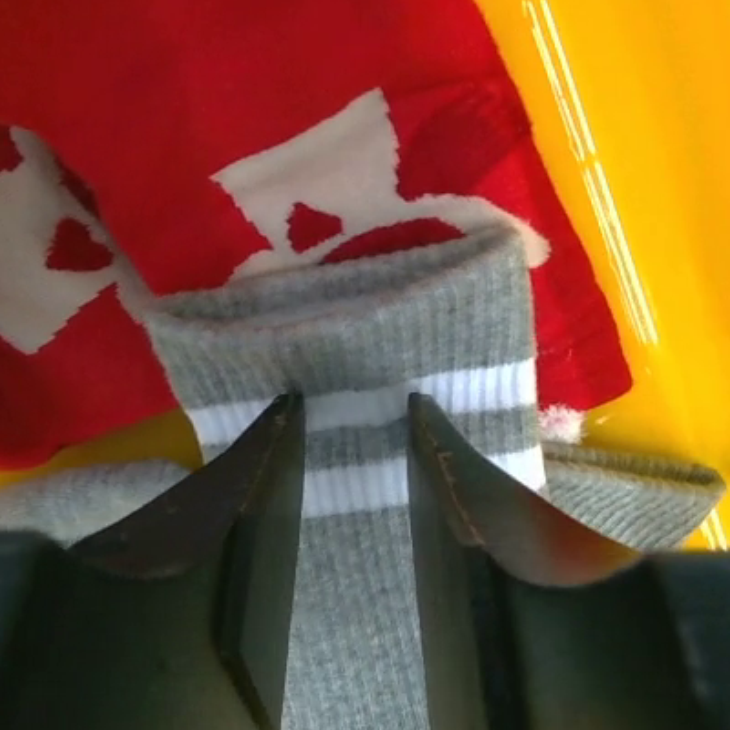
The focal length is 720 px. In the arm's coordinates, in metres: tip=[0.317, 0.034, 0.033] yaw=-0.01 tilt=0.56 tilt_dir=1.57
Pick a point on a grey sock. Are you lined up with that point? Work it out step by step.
Grey sock: at (356, 329)
Going straight down, the gripper lands at: (353, 414)
Error right in the image ≈ 0.001 m
Error up in the image ≈ 0.022 m
Image right, in the arm's axes = (cos(yaw), sin(yaw)) = (cos(-0.01), sin(-0.01)) = (1.000, -0.010)
Image up, in the arm's axes = (-sin(yaw), cos(yaw)) = (0.010, 1.000)
Move = error right × image right + error up × image up = 0.001 × (1.000, -0.010) + 0.022 × (0.010, 1.000) = (0.001, 0.022) m
Goal = tip + move = (0.317, 0.034) + (0.001, 0.022) = (0.318, 0.056) m
Distance to move = √(0.001² + 0.022²) = 0.022 m
Lined up (within 0.02 m)? 0.022 ≥ 0.02, so no
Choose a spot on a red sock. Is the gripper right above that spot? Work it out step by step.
Red sock: at (121, 48)
Going straight down, the gripper lands at: (353, 414)
Error right in the image ≈ -0.035 m
Error up in the image ≈ 0.071 m
Image right, in the arm's axes = (cos(yaw), sin(yaw)) = (cos(-0.01), sin(-0.01)) = (1.000, -0.010)
Image up, in the arm's axes = (-sin(yaw), cos(yaw)) = (0.010, 1.000)
Move = error right × image right + error up × image up = -0.035 × (1.000, -0.010) + 0.071 × (0.010, 1.000) = (-0.034, 0.071) m
Goal = tip + move = (0.317, 0.034) + (-0.034, 0.071) = (0.283, 0.105) m
Distance to move = √((-0.034)² + 0.071²) = 0.079 m
Lined up (within 0.02 m)? 0.079 ≥ 0.02, so no
